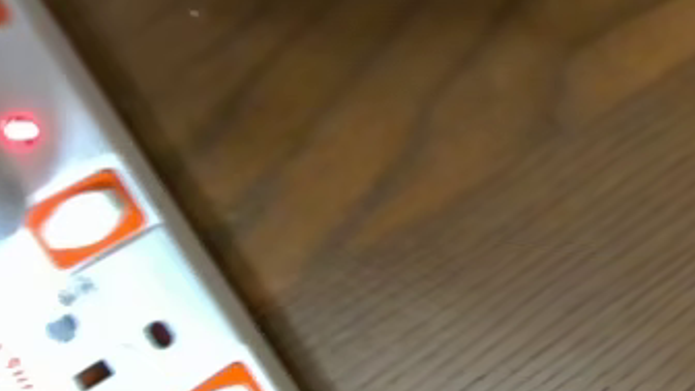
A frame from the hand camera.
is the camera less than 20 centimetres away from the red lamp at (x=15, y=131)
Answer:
Yes.
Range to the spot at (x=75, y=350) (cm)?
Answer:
About 16.3 centimetres.
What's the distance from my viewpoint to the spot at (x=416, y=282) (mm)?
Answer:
About 183 millimetres.
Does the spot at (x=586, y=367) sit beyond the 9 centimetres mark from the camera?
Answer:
Yes.
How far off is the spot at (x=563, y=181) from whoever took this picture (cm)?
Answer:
About 17.9 centimetres.
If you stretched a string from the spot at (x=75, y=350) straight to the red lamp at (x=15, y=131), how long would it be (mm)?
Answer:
About 51 millimetres.
